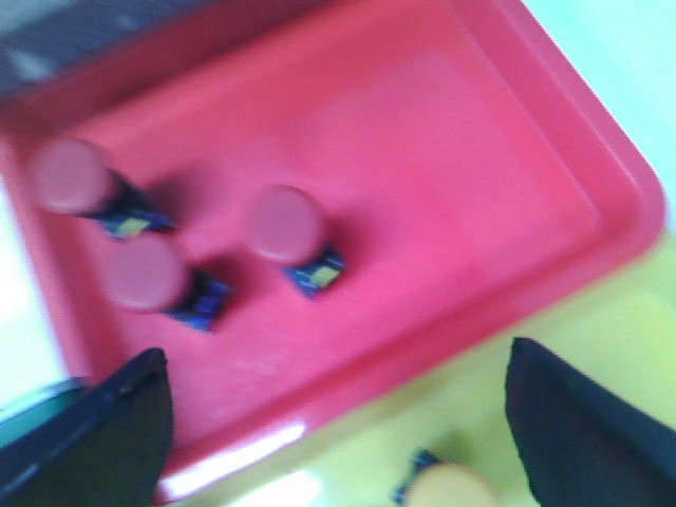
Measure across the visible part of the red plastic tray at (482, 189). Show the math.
Actual size ≈ 32.0 cm
Opposite edges: (59, 338), (579, 78)
Size in pixels = sqrt((579 - 59)^2 + (338 - 78)^2) = 581 px
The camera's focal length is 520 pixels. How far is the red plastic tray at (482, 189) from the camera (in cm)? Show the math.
Distance = focal length * actual size / size in pixels = 520 * 32.0 / 581 = 28.6 cm
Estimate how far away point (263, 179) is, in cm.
33.2
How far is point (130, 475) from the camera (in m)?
0.10
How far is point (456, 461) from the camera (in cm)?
27.3
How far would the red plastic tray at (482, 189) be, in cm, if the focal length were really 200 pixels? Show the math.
Distance = focal length * actual size / size in pixels = 200 * 32.0 / 581 = 11.0 cm
